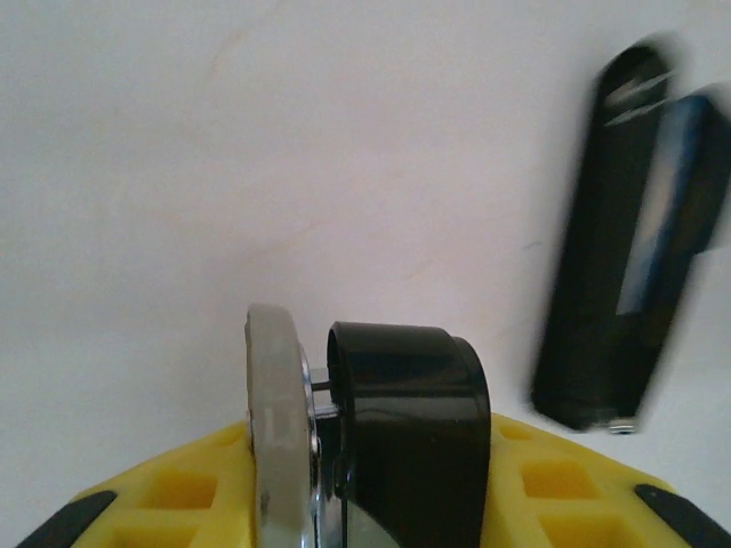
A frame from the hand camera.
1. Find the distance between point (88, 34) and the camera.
Approximately 14.6cm
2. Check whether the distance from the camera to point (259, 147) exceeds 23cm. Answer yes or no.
No
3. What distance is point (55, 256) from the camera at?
Approximately 14.4cm
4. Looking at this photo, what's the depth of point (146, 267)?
Approximately 15.1cm
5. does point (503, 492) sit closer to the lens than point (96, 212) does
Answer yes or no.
Yes
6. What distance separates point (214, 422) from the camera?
Approximately 15.6cm
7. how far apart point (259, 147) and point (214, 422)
Approximately 9.8cm
